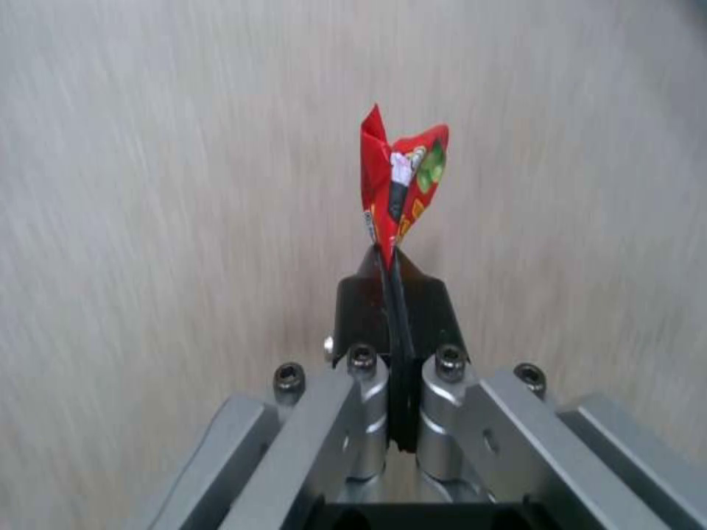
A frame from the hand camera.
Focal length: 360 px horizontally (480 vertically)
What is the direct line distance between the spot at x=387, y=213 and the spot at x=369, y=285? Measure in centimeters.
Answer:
They're about 2.4 cm apart.
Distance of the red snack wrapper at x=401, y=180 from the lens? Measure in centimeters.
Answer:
Somewhere near 13.3 cm.
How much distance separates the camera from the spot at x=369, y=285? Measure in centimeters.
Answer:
Around 12.4 cm.
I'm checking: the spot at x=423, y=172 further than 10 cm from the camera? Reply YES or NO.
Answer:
YES
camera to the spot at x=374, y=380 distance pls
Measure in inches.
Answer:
3.7 in.
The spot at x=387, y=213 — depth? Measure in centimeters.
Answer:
13.6 cm, roughly.
